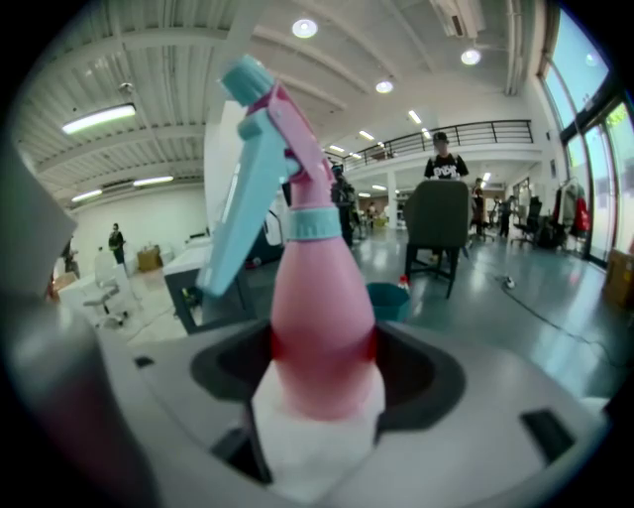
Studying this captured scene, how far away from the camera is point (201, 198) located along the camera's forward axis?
4.115 m

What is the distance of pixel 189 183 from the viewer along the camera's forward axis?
372.6 cm

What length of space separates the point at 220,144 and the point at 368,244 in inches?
134.15

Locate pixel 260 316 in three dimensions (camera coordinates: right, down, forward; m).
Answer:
(-0.462, 0.512, 1.006)

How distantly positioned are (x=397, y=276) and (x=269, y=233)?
1796 mm

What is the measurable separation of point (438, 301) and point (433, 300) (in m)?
0.040

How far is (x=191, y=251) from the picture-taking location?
89.3cm

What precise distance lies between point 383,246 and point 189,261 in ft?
9.892

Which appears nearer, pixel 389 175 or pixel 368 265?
pixel 368 265

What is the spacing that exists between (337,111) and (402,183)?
4507 mm

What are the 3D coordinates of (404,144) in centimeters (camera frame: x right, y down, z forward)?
(326.1, -406.3, 466.9)

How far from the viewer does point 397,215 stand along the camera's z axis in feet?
18.817

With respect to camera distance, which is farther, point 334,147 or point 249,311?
point 334,147

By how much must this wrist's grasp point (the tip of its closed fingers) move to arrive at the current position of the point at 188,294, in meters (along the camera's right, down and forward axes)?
(-1.839, 0.592, 1.492)

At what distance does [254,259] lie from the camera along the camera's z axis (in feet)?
6.602

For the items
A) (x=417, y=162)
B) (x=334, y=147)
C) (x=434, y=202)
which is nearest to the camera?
(x=434, y=202)

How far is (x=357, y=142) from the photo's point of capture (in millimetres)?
5981

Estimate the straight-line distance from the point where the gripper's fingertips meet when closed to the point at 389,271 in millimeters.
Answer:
1729

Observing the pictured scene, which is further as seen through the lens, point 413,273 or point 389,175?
point 389,175

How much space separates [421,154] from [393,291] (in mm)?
5811

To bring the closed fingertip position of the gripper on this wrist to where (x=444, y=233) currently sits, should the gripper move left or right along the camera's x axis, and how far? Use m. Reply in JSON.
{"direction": "right", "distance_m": 0.764}

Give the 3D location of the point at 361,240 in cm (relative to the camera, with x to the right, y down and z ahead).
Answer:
(100.4, -18.3, 368.4)

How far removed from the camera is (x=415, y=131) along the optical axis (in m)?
4.218

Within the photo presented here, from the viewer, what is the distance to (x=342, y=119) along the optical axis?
552.7 cm

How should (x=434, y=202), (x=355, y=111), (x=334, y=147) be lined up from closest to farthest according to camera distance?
(x=434, y=202)
(x=355, y=111)
(x=334, y=147)

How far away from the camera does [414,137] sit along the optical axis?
4272 millimetres

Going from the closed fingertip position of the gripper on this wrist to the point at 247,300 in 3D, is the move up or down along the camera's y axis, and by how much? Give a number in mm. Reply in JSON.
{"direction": "down", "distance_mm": 228}
